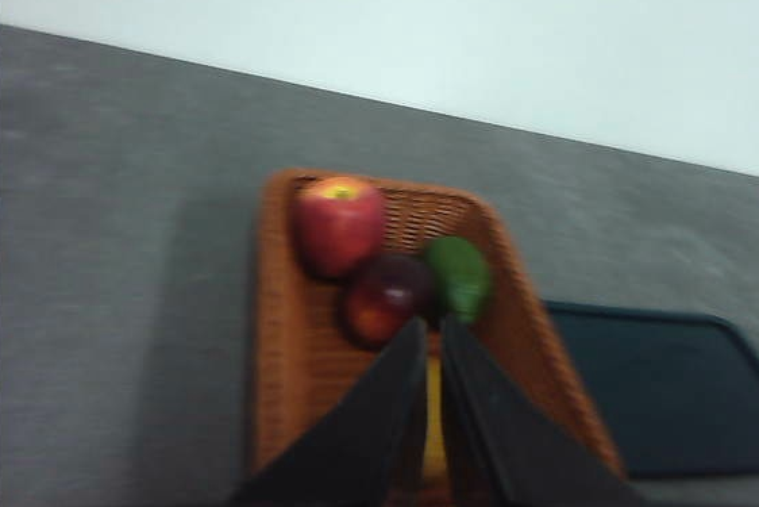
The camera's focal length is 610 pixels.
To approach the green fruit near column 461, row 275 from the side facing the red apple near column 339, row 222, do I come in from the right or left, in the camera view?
Left
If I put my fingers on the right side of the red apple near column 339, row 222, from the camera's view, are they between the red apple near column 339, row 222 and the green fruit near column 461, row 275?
Yes
